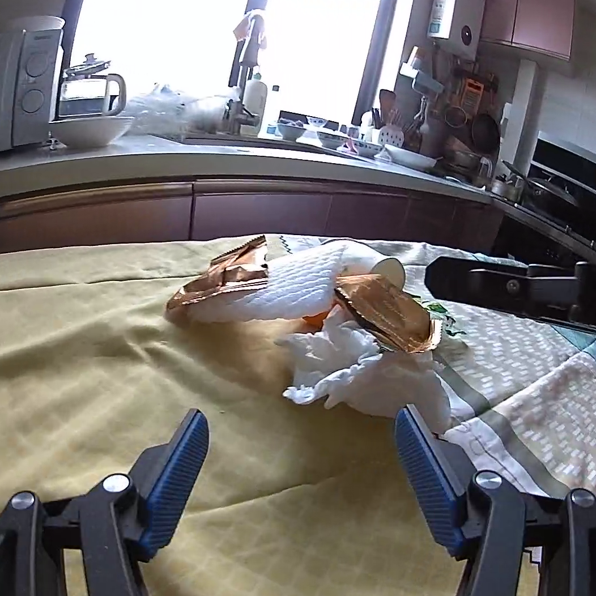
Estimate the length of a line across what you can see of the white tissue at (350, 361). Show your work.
True span ≈ 10.0 cm
Opposite edges: (288, 349), (441, 380)
Span in the image = √((441 − 288)² + (380 − 349)²) = 156 px
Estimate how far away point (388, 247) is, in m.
0.480
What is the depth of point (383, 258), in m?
0.323
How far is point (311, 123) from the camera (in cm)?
124.6
